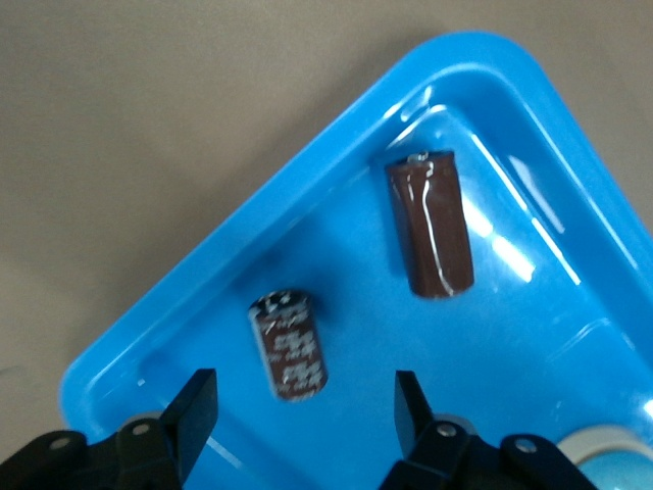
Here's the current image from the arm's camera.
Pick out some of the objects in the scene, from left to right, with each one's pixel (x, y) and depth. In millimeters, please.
brown cylindrical capacitor: [285, 332]; 176 mm
brown cylindrical capacitor: [431, 226]; 164 mm
blue plastic tray: [552, 338]; 210 mm
white and blue round object: [612, 457]; 216 mm

